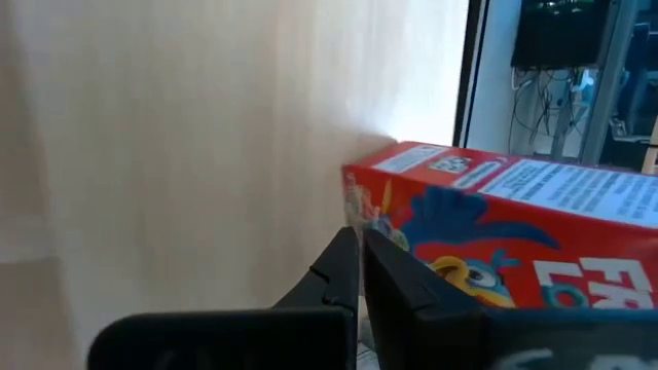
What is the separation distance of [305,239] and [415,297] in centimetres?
8.6

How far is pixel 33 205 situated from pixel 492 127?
2299mm

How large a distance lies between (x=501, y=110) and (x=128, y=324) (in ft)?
7.875

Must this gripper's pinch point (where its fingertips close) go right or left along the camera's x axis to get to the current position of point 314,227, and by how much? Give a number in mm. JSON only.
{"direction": "left", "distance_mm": 20}

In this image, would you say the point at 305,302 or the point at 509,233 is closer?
the point at 305,302

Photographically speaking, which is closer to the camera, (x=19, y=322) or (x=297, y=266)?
(x=19, y=322)

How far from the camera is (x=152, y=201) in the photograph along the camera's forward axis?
0.328 feet

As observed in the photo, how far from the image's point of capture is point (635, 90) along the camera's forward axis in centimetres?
203.8

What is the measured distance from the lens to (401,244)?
13.9 centimetres

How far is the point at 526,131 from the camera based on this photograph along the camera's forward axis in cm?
239.3

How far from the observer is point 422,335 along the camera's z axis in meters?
0.058

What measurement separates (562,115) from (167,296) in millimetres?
2764

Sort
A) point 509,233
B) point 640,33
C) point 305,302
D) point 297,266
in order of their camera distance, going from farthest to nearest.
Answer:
point 640,33, point 297,266, point 509,233, point 305,302

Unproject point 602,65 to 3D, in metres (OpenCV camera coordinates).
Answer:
(1.580, -0.718, 1.959)

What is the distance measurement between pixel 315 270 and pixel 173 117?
0.064 meters

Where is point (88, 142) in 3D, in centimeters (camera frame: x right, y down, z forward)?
(-6.5, -1.2, 8.7)

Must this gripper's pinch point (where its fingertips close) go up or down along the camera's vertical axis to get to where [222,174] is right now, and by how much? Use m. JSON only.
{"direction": "up", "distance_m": 0.023}

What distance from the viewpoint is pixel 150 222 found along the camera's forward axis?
101 millimetres

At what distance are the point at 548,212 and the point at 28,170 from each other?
0.466ft

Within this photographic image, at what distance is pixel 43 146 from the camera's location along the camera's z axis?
81 millimetres

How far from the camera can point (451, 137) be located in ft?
0.708

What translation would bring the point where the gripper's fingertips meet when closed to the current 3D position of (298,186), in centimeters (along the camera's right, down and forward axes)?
(-2.6, -1.8, 2.7)

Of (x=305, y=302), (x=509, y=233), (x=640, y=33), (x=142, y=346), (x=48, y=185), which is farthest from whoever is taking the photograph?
(x=640, y=33)

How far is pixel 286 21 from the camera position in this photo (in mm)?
118

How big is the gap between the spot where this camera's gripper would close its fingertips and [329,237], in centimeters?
4.8

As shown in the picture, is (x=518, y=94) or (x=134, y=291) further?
(x=518, y=94)

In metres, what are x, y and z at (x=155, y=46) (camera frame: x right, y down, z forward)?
(-0.050, -0.039, 0.092)
